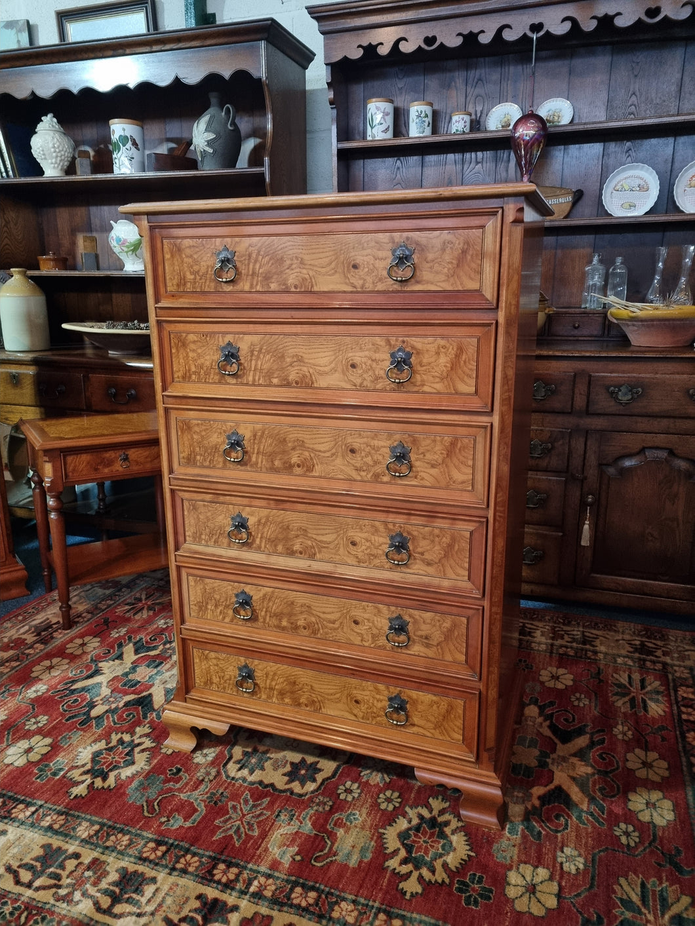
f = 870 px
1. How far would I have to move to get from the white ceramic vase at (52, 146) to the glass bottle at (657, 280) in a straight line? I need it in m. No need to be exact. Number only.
2.1
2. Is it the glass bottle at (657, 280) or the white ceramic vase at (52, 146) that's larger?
white ceramic vase
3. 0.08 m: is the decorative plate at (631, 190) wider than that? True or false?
True
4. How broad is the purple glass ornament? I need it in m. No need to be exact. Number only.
0.1
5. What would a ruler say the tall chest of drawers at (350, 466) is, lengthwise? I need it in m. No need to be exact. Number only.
1.2
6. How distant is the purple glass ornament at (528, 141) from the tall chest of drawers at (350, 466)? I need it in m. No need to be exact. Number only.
1.3
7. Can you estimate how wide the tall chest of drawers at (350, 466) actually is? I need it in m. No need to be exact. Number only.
0.8
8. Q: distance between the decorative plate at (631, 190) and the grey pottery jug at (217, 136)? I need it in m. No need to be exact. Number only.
1.3
